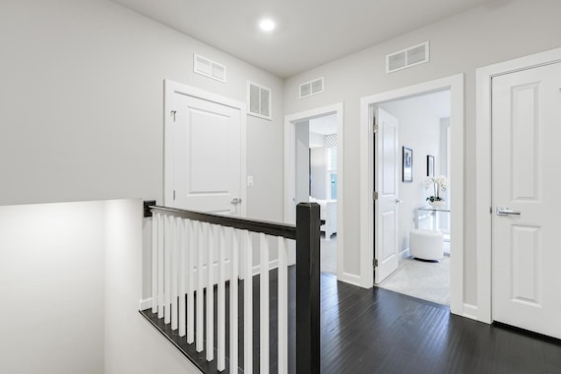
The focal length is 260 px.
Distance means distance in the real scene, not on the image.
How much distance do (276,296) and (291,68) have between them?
2889 mm

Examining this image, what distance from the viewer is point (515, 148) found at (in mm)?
2202

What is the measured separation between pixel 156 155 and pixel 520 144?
3.17m

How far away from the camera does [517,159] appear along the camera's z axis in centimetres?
219

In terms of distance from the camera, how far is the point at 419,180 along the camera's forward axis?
5.04m

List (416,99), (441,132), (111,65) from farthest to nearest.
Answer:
(441,132) > (416,99) > (111,65)

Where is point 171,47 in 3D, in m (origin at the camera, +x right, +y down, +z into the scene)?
(-1.11, -1.42, 2.67)

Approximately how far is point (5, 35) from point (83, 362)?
3207 millimetres

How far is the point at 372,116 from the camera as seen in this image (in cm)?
314

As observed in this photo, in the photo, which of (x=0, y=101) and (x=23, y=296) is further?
(x=23, y=296)

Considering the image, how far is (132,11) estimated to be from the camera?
2.40 metres

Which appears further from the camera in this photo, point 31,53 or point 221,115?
point 221,115

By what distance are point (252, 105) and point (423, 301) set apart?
300 centimetres

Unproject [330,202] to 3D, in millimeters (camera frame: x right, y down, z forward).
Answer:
(1141, 353, 6121)

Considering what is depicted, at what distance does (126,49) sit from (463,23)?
10.0 ft

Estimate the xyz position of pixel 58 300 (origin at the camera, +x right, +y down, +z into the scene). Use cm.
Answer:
(-234, 120, 275)

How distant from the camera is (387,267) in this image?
3375 millimetres

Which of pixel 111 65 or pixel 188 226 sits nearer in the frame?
pixel 188 226

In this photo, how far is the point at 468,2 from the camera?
2300mm

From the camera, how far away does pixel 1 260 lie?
247 cm

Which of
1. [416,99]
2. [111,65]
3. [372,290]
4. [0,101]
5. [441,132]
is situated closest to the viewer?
[0,101]

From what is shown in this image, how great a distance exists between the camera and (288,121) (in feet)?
12.8

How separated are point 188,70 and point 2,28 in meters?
1.39
